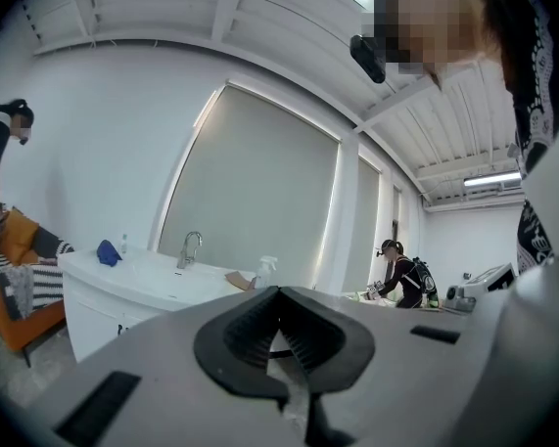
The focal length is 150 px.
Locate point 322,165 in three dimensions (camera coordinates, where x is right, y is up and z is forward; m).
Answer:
(0.528, 0.704, 1.694)

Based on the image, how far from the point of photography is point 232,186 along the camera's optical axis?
1.224 meters

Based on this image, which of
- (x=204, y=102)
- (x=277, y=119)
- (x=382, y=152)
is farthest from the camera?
(x=382, y=152)

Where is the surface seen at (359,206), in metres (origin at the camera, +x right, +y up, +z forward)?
(1.161, 0.234, 1.983)

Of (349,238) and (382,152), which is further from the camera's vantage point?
(382,152)

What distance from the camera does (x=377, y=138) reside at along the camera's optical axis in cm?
176.1

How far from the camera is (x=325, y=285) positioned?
1.517m

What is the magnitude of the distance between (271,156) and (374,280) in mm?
2284

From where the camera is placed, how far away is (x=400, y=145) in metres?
1.923

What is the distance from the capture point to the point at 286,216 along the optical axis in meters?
1.454

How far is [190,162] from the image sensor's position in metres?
1.069

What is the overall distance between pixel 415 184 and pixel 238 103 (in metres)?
3.691

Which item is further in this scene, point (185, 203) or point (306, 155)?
point (306, 155)

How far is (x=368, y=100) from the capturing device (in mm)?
1378

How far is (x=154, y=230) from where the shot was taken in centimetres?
85.7

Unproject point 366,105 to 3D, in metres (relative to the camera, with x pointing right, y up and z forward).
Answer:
(1.164, 1.559, 1.460)

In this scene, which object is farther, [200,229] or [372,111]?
[372,111]

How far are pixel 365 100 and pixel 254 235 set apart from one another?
7.064ft

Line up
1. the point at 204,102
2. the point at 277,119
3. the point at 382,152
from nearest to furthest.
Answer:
the point at 204,102 < the point at 277,119 < the point at 382,152

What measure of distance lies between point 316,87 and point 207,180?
5.037ft

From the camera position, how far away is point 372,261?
83.04 inches

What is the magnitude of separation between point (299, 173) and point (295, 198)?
0.924 feet

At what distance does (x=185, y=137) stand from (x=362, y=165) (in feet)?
7.782
